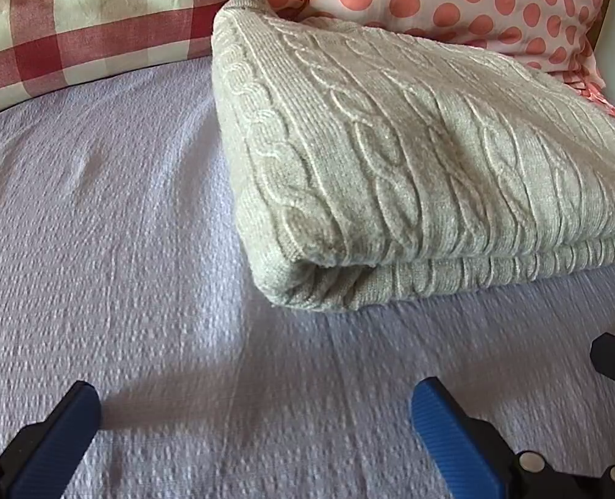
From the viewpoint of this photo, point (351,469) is 3.9 inches away.
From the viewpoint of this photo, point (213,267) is 5.6 inches away.
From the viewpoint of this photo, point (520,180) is 5.1 inches away.
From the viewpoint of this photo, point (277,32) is 6.8 inches away.
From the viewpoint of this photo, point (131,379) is 4.3 inches away.
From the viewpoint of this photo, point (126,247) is 5.7 inches away.
